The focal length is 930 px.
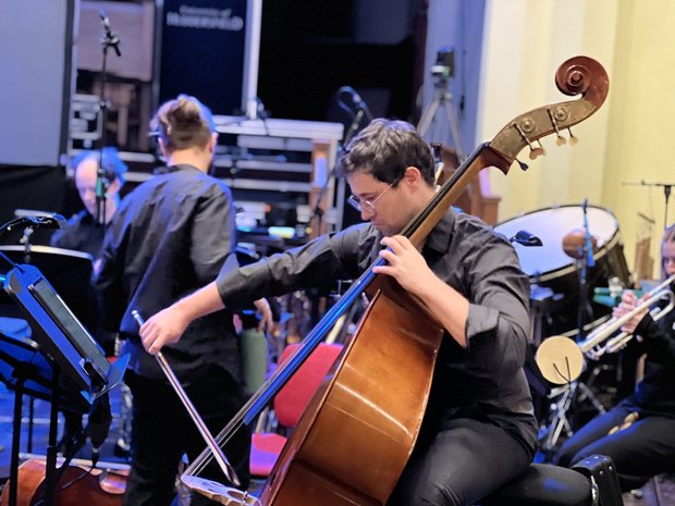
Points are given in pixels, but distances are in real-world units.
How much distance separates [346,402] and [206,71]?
26.1 ft

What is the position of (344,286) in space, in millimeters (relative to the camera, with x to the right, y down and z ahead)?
(23, 111, 3076)

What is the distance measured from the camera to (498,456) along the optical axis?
2.28 m

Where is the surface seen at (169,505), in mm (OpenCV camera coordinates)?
(-552, 829, 3070)

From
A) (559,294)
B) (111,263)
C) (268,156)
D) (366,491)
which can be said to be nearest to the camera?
(366,491)

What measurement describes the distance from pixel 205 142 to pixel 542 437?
8.48 ft

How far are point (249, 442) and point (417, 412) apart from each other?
0.99m

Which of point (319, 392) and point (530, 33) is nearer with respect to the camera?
point (319, 392)

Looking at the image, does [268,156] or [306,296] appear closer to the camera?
[306,296]

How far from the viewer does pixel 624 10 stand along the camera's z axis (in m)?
6.40

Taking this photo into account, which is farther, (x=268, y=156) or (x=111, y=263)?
(x=268, y=156)

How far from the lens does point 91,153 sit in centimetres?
554

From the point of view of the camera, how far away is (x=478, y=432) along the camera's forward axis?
90.5 inches

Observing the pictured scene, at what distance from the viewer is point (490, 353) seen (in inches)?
81.2

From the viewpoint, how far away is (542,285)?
4805mm

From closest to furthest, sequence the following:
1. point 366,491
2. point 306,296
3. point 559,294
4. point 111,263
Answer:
point 366,491
point 111,263
point 559,294
point 306,296

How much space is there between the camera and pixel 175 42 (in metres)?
9.59

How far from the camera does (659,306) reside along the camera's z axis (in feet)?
13.0

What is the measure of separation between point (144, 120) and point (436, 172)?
694cm

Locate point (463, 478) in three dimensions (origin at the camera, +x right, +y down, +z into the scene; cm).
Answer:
(29, 53, 219)

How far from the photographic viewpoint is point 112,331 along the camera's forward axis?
3.61 metres

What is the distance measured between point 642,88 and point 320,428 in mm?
4865

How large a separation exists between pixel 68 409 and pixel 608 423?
2.09 m
